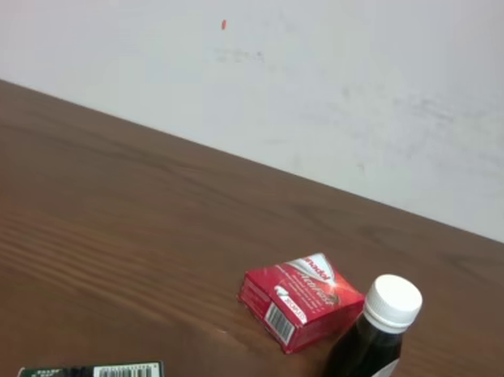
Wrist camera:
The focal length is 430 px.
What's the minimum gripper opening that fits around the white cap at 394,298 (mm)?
30
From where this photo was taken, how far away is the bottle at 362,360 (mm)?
256
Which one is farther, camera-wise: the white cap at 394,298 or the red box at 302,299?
red box
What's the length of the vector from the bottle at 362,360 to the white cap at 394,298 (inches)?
1.8
